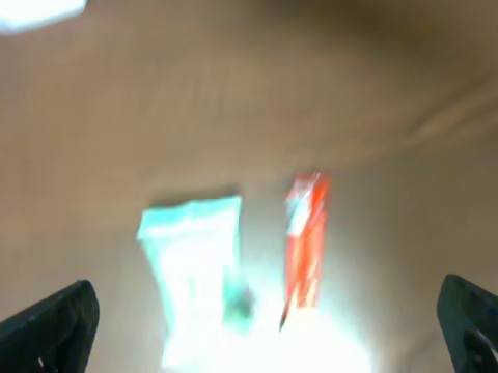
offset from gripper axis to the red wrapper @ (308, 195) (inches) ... right 1.6 and down 2.6
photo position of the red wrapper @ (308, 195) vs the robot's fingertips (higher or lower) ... higher
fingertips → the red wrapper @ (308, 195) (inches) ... 8.6
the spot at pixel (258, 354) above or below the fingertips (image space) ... below
